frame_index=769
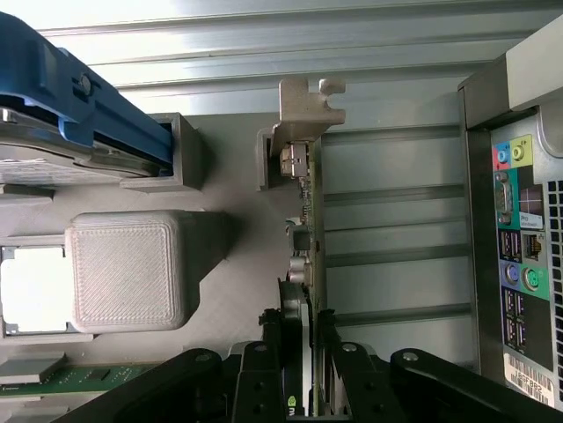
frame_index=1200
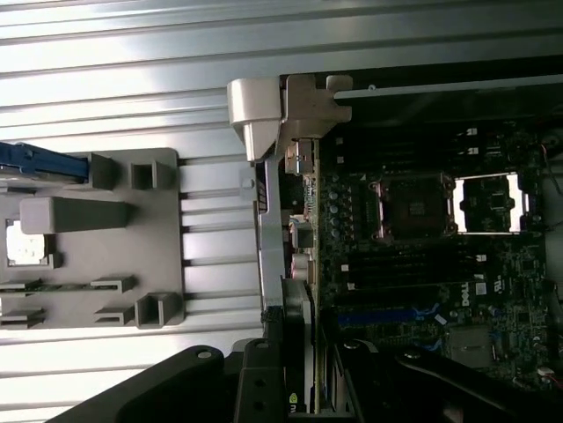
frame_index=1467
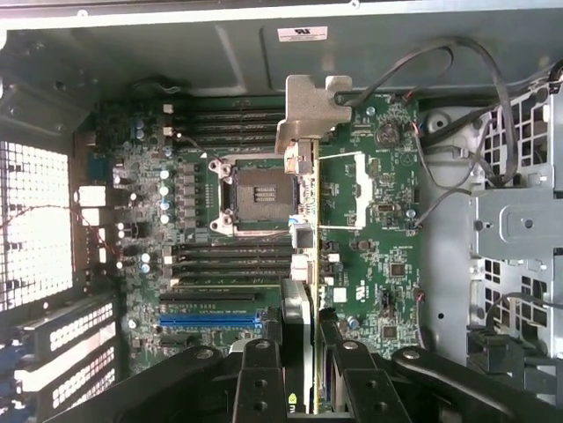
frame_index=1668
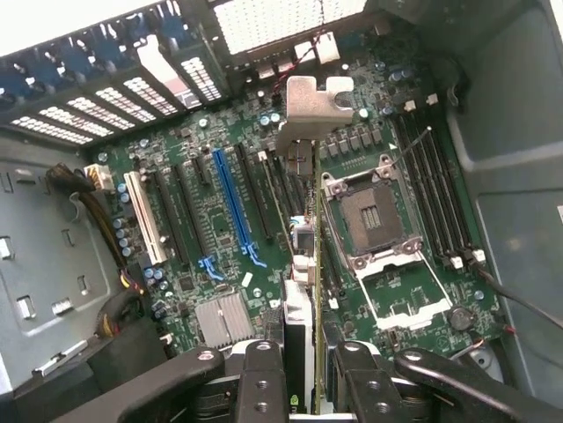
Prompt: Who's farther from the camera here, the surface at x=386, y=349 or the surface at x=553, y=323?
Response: The surface at x=386, y=349

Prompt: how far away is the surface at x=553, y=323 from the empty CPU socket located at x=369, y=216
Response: 6.2 inches

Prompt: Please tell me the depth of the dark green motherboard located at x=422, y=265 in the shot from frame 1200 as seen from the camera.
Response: 15.1 inches

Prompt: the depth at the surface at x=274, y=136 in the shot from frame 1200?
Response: 9.4 inches

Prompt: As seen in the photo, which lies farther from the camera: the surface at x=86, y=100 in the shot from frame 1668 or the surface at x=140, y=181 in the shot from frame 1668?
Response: The surface at x=140, y=181 in the shot from frame 1668

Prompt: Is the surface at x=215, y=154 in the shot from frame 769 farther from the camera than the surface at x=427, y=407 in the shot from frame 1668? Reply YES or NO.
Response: YES

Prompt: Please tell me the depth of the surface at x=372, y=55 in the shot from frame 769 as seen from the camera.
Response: 8.8 inches

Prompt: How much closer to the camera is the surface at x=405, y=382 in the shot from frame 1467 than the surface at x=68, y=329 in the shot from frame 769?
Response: 4.4 inches

